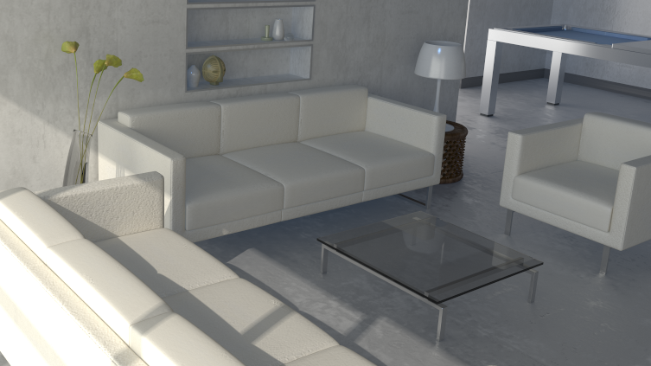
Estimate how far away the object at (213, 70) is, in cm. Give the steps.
Edges: (213, 55), (213, 85)
True span ≈ 18.1 cm
Span in pixels = 85 - 55 = 30 px
Focal length ≈ 770 px
Depth = focal length × true span / span in pixels = 770 × 18.1 / 30 = 464.6 cm
